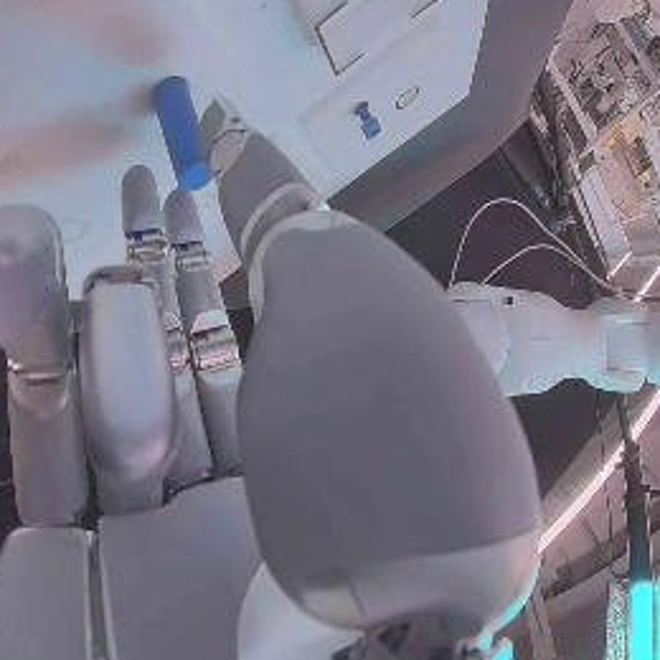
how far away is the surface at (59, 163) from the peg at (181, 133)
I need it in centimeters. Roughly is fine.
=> Approximately 8 centimeters
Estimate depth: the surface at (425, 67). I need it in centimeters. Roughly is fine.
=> Approximately 23 centimeters
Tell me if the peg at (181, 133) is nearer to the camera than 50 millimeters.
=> Nope
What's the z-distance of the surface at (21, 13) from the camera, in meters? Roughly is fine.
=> Approximately 0.06 meters
